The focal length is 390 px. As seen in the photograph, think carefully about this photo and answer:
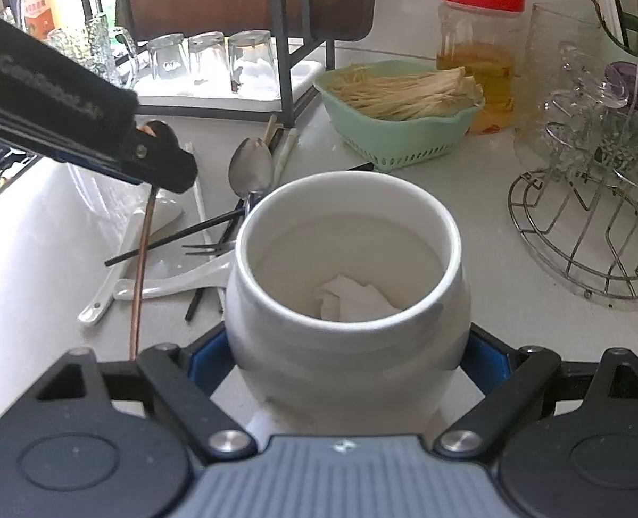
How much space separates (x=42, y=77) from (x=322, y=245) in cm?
10.2

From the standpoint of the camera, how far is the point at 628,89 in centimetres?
20.7

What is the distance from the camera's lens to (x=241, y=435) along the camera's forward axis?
0.059 metres

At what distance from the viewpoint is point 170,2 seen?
42.5 centimetres

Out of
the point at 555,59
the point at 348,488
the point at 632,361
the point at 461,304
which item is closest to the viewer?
the point at 348,488

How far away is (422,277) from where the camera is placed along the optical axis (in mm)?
128

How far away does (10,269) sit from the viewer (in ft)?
0.928

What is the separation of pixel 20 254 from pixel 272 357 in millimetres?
343

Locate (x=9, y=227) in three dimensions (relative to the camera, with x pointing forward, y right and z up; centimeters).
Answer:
(32.6, -33.5, 2.6)

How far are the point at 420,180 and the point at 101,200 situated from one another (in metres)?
0.306

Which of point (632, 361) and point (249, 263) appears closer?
point (632, 361)

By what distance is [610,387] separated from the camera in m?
0.062

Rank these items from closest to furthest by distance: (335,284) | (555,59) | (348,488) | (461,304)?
(348,488) → (461,304) → (335,284) → (555,59)

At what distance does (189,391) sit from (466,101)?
1.031 feet

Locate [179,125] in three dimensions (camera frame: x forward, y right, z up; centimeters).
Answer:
(43.8, -17.2, 16.0)

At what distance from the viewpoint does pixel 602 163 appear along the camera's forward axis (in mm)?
262

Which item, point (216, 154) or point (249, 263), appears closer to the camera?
point (249, 263)

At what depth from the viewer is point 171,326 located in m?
0.244

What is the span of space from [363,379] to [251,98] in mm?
421

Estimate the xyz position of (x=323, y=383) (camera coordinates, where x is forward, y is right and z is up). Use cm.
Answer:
(9.3, 0.1, -3.0)

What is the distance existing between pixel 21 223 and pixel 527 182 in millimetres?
517

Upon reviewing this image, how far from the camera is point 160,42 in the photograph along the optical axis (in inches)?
17.82

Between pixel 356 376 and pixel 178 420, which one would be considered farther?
pixel 356 376
